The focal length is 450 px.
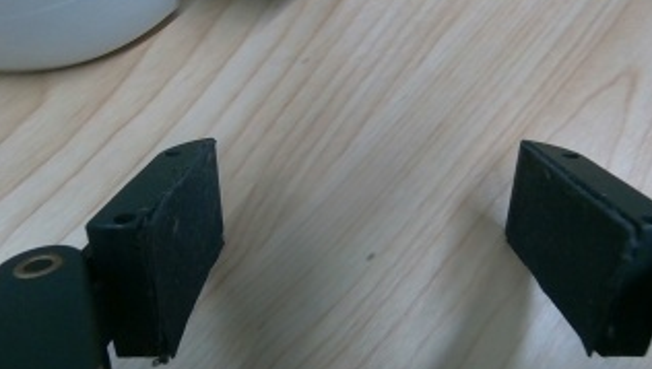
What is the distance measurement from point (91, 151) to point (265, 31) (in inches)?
2.27

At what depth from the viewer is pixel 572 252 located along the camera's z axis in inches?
2.79

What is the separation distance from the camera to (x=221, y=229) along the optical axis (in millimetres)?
102

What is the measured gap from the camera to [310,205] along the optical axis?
108mm

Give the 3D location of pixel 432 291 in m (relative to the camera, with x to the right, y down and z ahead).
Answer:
(0.024, 0.024, 0.099)

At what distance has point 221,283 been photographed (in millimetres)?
100

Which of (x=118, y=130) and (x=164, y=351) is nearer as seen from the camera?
(x=164, y=351)

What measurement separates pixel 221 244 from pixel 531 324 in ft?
0.230

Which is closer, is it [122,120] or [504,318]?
[504,318]

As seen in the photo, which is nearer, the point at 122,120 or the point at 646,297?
the point at 646,297

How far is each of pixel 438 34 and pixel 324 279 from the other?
80 mm

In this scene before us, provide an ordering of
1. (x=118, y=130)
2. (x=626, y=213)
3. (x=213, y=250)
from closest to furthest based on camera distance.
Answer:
(x=626, y=213)
(x=213, y=250)
(x=118, y=130)

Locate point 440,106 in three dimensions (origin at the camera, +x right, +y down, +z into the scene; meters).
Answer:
(0.031, -0.021, 0.120)

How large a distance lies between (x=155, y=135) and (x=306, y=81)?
42 mm

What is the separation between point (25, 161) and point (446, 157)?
0.106 meters

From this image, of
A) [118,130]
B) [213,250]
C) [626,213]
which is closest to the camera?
[626,213]

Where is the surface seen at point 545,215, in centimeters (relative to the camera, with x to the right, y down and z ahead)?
(3.9, 0.5, 7.9)

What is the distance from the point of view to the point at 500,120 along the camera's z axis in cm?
11.8

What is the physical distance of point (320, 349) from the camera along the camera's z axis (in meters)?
0.094

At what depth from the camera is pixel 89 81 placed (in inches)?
4.86

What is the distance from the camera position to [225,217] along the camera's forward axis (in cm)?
10.6

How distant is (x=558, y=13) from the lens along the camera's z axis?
0.441 feet

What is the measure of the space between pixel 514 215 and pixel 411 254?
24mm
